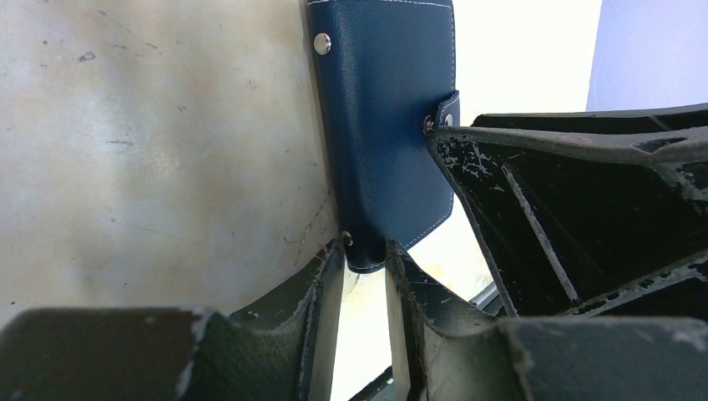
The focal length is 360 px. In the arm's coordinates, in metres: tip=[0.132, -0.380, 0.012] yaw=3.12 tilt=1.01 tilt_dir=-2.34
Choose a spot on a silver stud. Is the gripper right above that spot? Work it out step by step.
Silver stud: at (323, 42)
Where the gripper would land: (359, 247)
Error right in the image ≈ -0.020 m
Error up in the image ≈ 0.077 m
Image right, in the arm's axes = (cos(yaw), sin(yaw)) = (cos(3.12), sin(3.12)) = (-1.000, 0.022)
Image up, in the arm's axes = (-sin(yaw), cos(yaw)) = (-0.022, -1.000)
Move = error right × image right + error up × image up = -0.020 × (-1.000, 0.022) + 0.077 × (-0.022, -1.000) = (0.018, -0.077) m
Target = tip + move = (0.132, -0.380) + (0.018, -0.077) = (0.150, -0.457) m
Length of the move = √(0.018² + (-0.077)²) = 0.079 m
Lined up (within 0.02 m)? 0.079 ≥ 0.02, so no
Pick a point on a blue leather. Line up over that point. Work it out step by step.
Blue leather: at (384, 71)
Where the gripper would land: (359, 247)
Error right in the image ≈ 0.008 m
Error up in the image ≈ 0.069 m
Image right, in the arm's axes = (cos(yaw), sin(yaw)) = (cos(3.12), sin(3.12)) = (-1.000, 0.022)
Image up, in the arm's axes = (-sin(yaw), cos(yaw)) = (-0.022, -1.000)
Move = error right × image right + error up × image up = 0.008 × (-1.000, 0.022) + 0.069 × (-0.022, -1.000) = (-0.010, -0.069) m
Target = tip + move = (0.132, -0.380) + (-0.010, -0.069) = (0.122, -0.449) m
Length of the move = √((-0.010)² + (-0.069)²) = 0.070 m
Lined up to begin with (within 0.02 m)? 0.070 ≥ 0.02, so no
